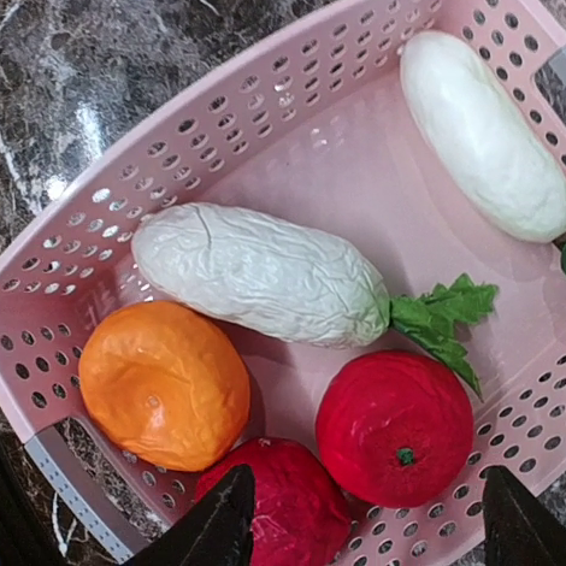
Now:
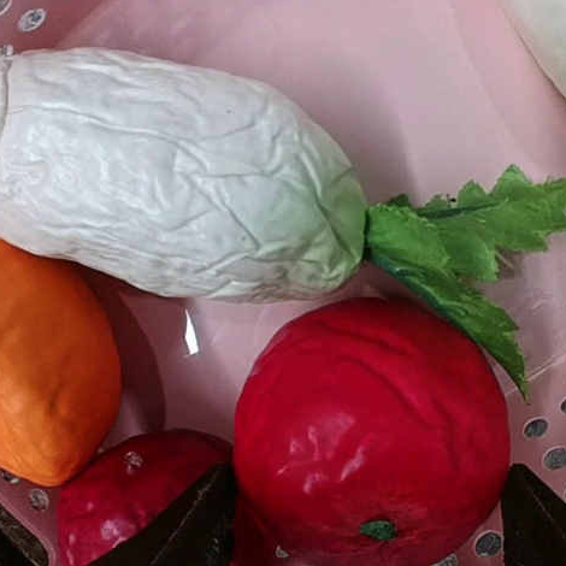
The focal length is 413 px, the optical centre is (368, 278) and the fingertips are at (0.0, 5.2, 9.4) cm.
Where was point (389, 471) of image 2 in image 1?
[411, 416]
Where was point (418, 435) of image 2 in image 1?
[425, 399]
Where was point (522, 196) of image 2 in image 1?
[468, 292]
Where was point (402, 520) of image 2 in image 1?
[418, 449]
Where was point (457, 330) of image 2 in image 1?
[437, 361]
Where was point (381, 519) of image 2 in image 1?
[407, 447]
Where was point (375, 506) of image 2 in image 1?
[404, 437]
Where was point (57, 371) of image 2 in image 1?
[229, 380]
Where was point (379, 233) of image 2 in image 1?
[397, 311]
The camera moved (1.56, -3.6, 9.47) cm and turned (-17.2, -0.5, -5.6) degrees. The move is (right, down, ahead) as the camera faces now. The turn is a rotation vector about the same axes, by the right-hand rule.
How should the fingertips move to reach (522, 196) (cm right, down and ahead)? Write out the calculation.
Same point in image 1: (468, 292)
Lens distortion: too large to triangulate
Estimated depth ≈ 9.7 cm
Right of the camera ≈ 3.8 cm
Down from the camera ≈ -2.0 cm
From the fingertips = (right, down, depth) - fingertips = (3.8, -2.0, 9.7) - (0.0, 5.2, 9.4) = (3.8, -7.2, 0.3) cm
Between the fingers? no
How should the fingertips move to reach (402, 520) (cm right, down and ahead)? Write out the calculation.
Same point in image 1: (418, 449)
Lens distortion: too large to triangulate
Estimated depth ≈ 7.6 cm
Right of the camera ≈ 0.7 cm
Down from the camera ≈ 5.0 cm
From the fingertips = (right, down, depth) - fingertips = (0.7, 5.0, 7.6) - (0.0, 5.2, 9.4) = (0.7, -0.2, -1.8) cm
Between the fingers? yes
